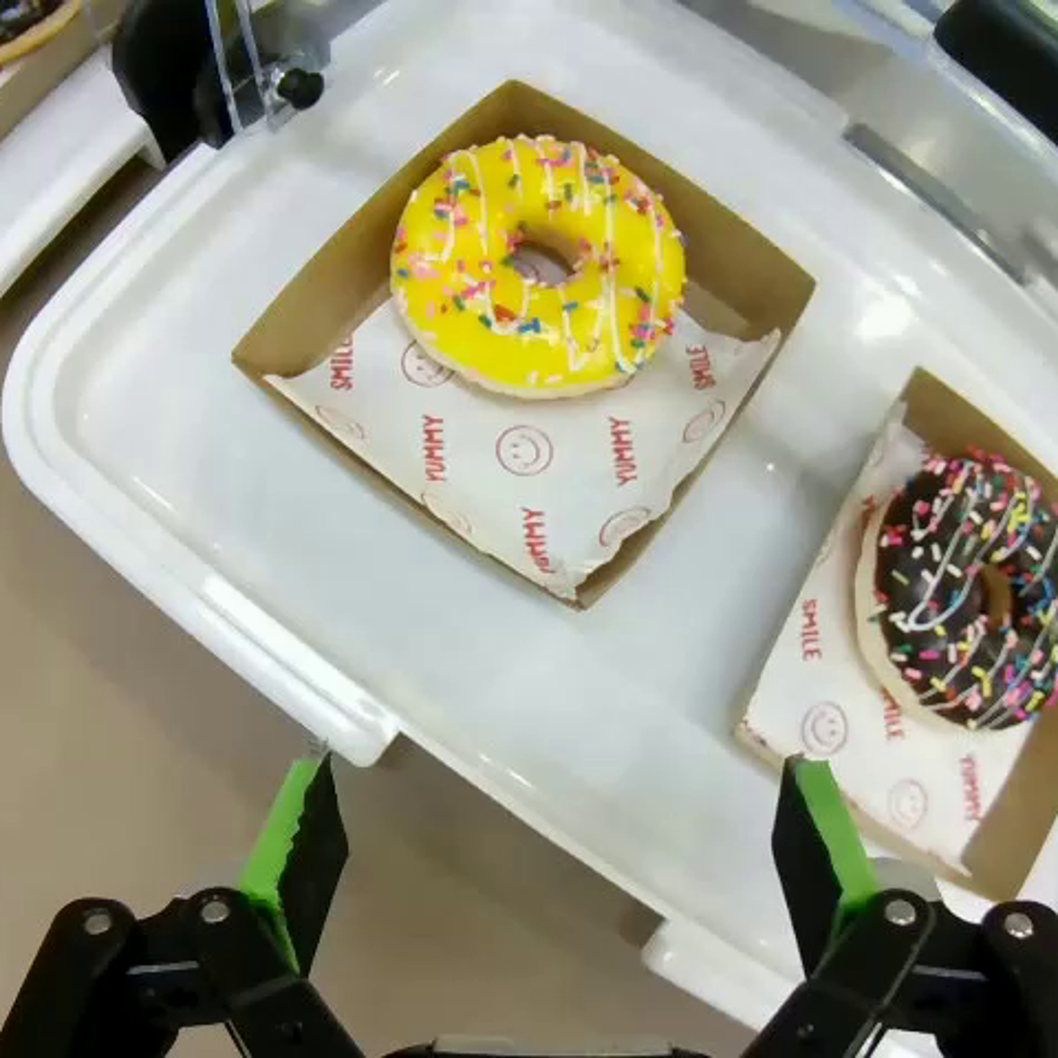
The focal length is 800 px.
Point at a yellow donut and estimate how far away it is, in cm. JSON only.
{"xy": [521, 336], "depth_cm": 23.2}
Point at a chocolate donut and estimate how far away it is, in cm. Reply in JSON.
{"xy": [970, 596], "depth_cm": 22.4}
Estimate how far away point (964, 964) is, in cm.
8.1
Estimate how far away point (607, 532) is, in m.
0.24
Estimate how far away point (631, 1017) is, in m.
0.23
